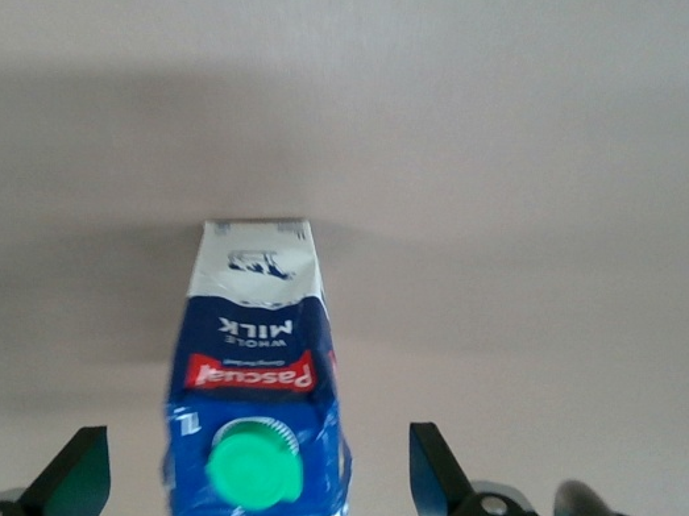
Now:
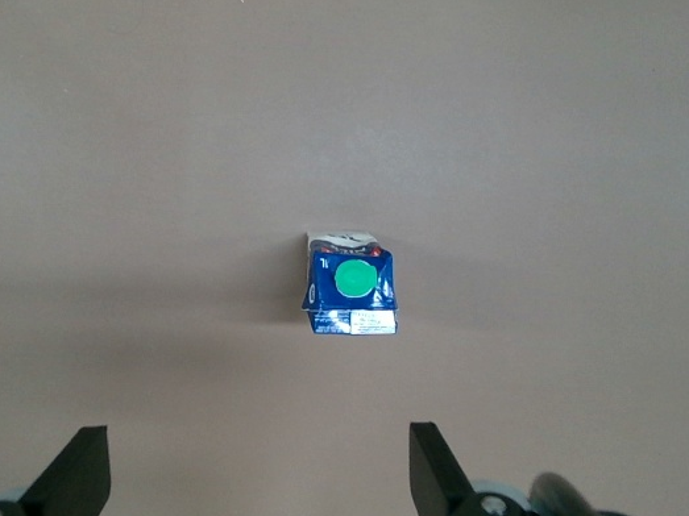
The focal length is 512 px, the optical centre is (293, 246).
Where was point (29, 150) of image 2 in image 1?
out of view
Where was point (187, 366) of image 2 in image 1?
[28, 426]
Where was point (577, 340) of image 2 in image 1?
[607, 359]
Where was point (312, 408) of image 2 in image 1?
hidden
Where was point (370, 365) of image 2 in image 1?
hidden
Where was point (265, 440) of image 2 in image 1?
[161, 504]
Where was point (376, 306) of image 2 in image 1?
[300, 515]
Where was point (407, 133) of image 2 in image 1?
[379, 41]
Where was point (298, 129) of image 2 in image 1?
[169, 34]
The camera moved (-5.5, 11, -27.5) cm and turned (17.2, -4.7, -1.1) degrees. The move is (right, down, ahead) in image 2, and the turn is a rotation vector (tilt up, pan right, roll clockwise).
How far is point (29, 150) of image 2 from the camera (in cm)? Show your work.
Match in image 1: out of view, so can't triangulate
Estimated depth: about 61.9 cm
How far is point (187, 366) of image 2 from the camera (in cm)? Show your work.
Match in image 1: (28, 426)
Lens distortion: small
Without the rotation = (28, 426) rotated by (-17.2, 4.7, 1.1) degrees = (35, 607)
Parallax in y = 607 - 366 = 241 px
Pixels from centre = 607 - 246 = 361 px
Depth = (focal length * move down - pixels from centre * move ahead) / parallax = (512 * 11 - 361 * (-27.5)) / 241 = (5632 - (-9927.5)) / 241 = 15559.5 / 241 = 64.6 cm
